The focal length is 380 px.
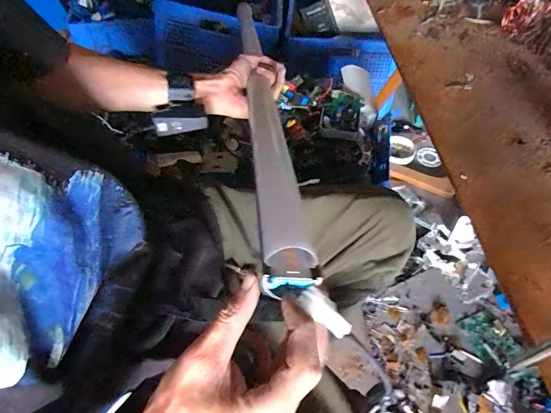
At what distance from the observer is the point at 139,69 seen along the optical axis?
1.628 ft

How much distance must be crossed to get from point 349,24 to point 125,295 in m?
1.30

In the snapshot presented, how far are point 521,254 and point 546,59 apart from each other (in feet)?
1.14

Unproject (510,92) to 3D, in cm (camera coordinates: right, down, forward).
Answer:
(32.5, -15.7, 52.6)

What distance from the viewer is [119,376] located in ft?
1.24

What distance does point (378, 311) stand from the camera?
3.552 feet

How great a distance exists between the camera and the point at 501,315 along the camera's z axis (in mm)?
1057

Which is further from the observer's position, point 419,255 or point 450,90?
point 419,255

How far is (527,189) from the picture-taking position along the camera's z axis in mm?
428

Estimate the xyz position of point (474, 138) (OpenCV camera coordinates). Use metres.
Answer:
(0.249, -0.085, 0.476)

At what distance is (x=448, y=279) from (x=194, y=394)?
3.486ft

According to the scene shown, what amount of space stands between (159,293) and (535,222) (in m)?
0.41

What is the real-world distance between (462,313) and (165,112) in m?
0.98

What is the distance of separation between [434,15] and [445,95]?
0.21 metres

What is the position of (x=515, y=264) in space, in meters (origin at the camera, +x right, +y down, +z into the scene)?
(0.237, 0.057, 0.376)

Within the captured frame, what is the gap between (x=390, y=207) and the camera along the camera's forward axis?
1.989ft

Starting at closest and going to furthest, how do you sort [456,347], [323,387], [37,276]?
[37,276] → [323,387] → [456,347]

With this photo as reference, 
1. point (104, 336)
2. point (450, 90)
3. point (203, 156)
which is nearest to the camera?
point (104, 336)

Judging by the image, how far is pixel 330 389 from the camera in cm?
46.2

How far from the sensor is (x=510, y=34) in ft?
1.92

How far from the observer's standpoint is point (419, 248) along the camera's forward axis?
1.17m

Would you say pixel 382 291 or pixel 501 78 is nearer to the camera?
pixel 501 78
